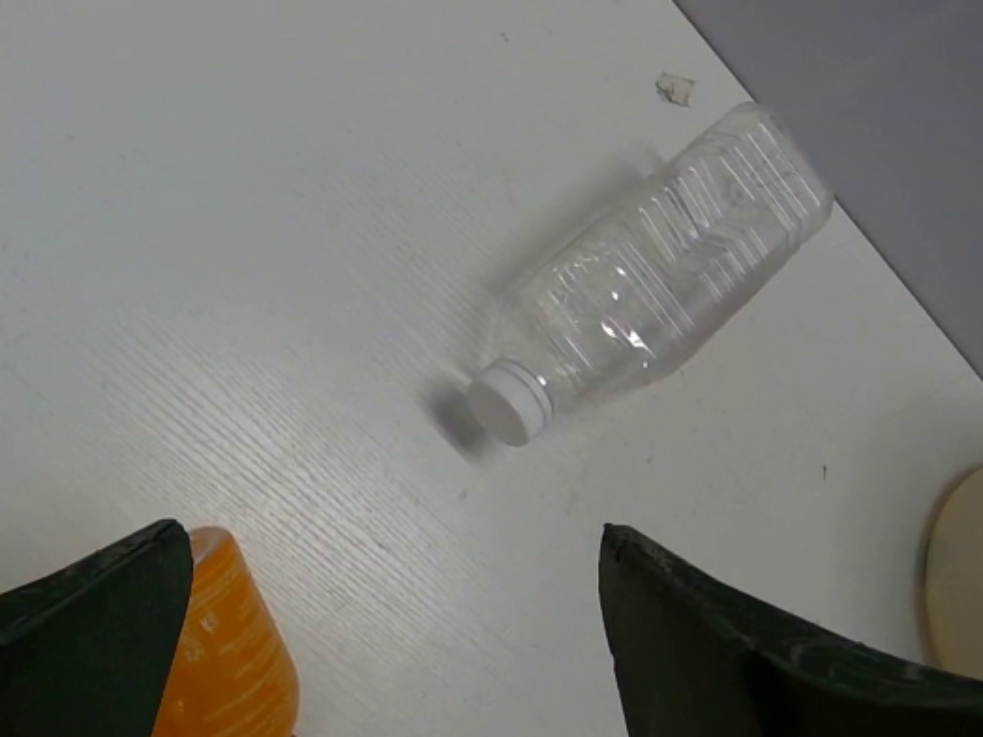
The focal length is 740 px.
<question>A mislabeled point sits on the white cap at pixel column 509, row 398 although it was supposed to mark the orange plastic bottle at pixel column 229, row 707. Is the mistake an offset to the right or left?
Options: right | left</question>
<answer>right</answer>
<question>Rotate the picture 90 degrees clockwise: which edge, bottom or top, is the orange plastic bottle at pixel column 229, row 707 now closer to?
Options: bottom | top</question>
<answer>top</answer>
